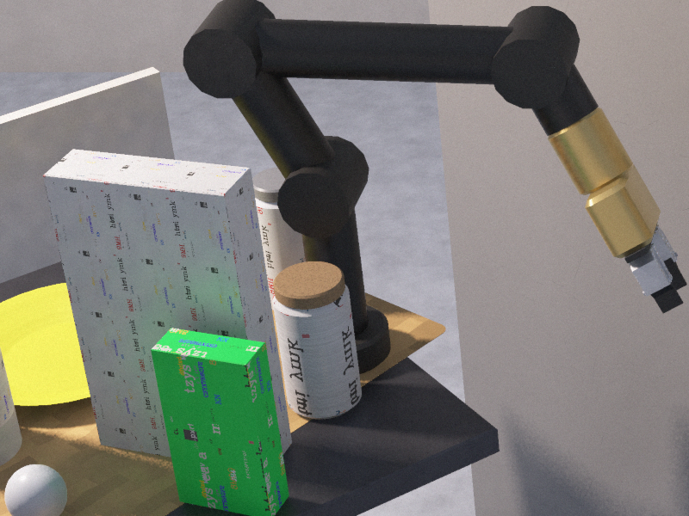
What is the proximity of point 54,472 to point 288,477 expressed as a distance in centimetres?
21.6

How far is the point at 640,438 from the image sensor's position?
2182 mm

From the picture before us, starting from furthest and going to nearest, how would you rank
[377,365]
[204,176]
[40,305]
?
[40,305]
[377,365]
[204,176]

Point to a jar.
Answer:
(316, 340)

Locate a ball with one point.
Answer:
(35,492)

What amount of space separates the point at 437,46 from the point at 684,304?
1.524 ft

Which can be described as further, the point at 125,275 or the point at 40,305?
the point at 40,305

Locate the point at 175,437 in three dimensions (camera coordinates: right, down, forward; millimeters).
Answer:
(-152, 162, 1675)

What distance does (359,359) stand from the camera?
1.855m

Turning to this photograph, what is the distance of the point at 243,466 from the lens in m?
1.658

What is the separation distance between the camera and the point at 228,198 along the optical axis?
5.242ft

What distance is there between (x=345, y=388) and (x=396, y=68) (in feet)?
1.024

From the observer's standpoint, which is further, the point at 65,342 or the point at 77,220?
the point at 65,342

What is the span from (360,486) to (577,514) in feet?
2.454

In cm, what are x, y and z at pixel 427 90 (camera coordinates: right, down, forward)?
(19.1, -38.5, 427.6)

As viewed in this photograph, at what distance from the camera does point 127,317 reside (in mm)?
1709

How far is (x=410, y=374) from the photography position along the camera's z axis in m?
1.859

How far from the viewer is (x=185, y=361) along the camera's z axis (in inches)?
63.86

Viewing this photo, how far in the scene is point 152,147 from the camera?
7.591 feet
